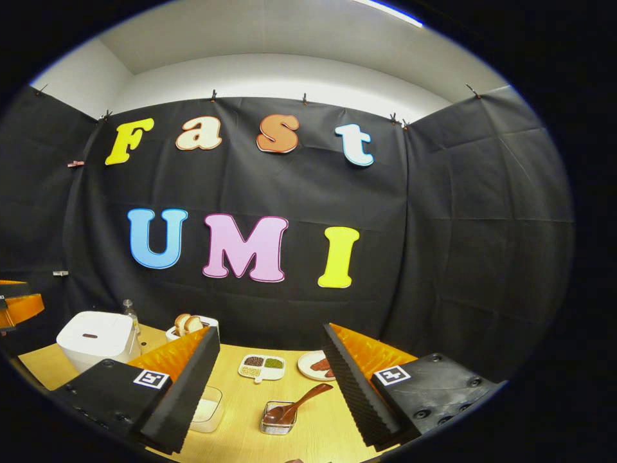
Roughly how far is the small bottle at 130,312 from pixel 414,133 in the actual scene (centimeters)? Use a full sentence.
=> Between the small bottle at 130,312 and pixel 414,133, the distance is 184.3 cm.
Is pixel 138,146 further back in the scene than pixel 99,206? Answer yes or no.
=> yes
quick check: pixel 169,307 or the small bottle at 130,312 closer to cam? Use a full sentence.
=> Of pixel 169,307 and the small bottle at 130,312, the one in front from the camera's view is the small bottle at 130,312.
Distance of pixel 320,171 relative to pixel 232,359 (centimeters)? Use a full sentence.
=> The vector from pixel 232,359 to pixel 320,171 has a length of 98.4 cm.
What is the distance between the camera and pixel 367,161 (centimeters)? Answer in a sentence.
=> The distance between the camera and pixel 367,161 comes out to 100.7 cm.
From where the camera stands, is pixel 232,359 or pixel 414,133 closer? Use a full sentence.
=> Pixel 232,359 and pixel 414,133 differ in depth, and the closer of them is pixel 232,359.
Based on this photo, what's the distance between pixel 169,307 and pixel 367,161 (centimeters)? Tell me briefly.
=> The distance of pixel 169,307 from pixel 367,161 is about 129.5 cm.
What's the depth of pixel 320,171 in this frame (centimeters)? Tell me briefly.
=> Pixel 320,171 lies at roughly 93.7 cm from the camera.
